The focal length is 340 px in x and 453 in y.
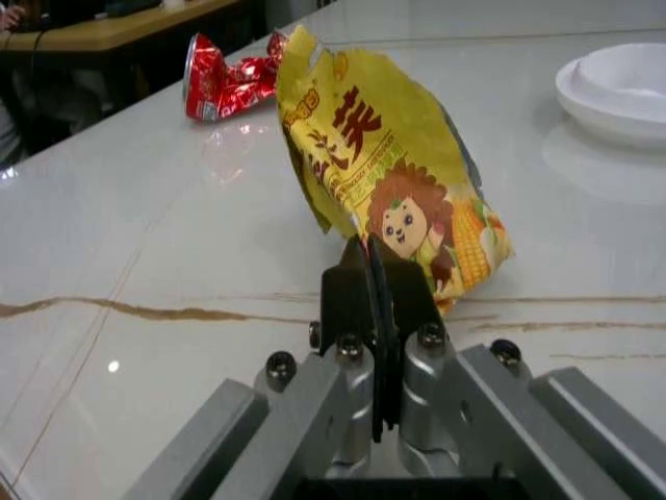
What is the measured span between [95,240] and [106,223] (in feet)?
0.05

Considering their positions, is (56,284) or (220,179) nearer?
(56,284)

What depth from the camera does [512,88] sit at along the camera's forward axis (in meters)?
0.27

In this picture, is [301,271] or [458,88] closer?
[301,271]

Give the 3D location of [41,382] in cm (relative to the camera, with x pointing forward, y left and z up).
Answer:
(13.2, 11.6, -4.0)

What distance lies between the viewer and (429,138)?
0.13 metres

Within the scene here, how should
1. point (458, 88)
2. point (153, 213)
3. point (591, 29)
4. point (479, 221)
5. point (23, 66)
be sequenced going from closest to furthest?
1. point (479, 221)
2. point (153, 213)
3. point (458, 88)
4. point (591, 29)
5. point (23, 66)

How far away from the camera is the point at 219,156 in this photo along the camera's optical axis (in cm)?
25.0

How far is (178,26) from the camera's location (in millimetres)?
1165

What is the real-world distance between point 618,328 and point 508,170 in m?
0.09

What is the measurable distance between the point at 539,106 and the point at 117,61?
1.16 m

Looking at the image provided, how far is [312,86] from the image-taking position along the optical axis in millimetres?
137

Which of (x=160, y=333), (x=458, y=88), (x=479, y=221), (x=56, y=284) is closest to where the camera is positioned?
(x=479, y=221)

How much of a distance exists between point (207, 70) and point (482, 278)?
0.849 feet

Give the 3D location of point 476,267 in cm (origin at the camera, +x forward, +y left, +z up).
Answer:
(11.7, -5.0, -0.5)

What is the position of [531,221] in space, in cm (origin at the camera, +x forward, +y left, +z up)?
(16.0, -9.5, 1.0)

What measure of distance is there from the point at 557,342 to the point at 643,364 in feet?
0.08

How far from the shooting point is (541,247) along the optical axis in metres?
0.15

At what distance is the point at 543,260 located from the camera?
0.14 metres

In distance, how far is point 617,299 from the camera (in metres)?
0.12

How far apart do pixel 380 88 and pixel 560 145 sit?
13.9cm

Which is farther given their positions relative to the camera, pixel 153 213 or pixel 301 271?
pixel 153 213

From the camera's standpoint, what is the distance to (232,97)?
29.6 cm
